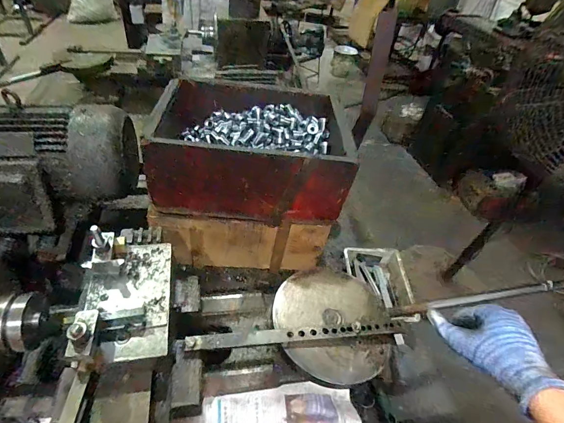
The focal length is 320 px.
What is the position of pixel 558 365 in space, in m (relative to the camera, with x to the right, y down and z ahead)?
(1.096, 0.613, 1.385)

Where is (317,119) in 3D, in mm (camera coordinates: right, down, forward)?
(71, -190, 674)

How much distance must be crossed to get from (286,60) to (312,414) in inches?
43.24

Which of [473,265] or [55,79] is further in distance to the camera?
[473,265]

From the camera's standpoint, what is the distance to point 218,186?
2.076ft

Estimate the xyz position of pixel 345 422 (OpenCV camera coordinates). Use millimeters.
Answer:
(99, 336, 527)

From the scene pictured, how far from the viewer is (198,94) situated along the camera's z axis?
663 millimetres

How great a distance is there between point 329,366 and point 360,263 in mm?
320

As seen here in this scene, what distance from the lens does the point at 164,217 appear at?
60.9 cm

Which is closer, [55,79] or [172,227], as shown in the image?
[172,227]

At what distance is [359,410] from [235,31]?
1.174 metres

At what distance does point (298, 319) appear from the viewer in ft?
1.662

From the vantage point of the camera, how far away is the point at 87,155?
0.598m

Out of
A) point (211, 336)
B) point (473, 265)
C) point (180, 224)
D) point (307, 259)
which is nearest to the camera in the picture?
point (211, 336)

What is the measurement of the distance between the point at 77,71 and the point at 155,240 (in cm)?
92.6

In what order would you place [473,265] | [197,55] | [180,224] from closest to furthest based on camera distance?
[180,224] < [197,55] < [473,265]

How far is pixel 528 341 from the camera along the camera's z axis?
372 millimetres

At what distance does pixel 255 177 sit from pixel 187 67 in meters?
0.813

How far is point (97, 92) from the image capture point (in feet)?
3.836

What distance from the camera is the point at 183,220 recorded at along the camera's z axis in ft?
2.001

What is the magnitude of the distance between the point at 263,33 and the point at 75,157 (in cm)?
82.5

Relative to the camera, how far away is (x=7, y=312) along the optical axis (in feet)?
1.144

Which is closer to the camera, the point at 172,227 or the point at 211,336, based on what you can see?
the point at 211,336
